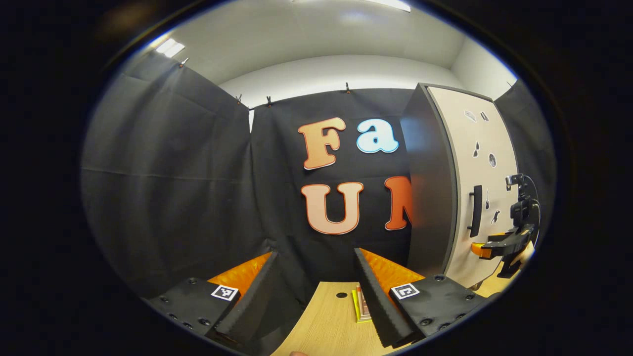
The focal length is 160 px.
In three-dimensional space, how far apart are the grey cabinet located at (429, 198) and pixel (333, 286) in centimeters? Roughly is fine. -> ~73 centimeters.
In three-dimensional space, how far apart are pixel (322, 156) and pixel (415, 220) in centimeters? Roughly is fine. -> ~59 centimeters.
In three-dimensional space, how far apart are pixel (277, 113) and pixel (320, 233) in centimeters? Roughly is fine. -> ~89 centimeters.
